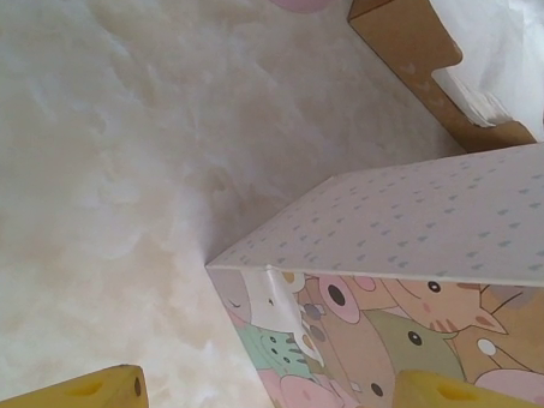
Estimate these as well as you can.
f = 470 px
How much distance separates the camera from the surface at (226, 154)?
10.1 in
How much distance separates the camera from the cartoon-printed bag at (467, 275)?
5.1 in
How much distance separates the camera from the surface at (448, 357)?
5.8 in
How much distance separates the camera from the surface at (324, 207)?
9.4 in
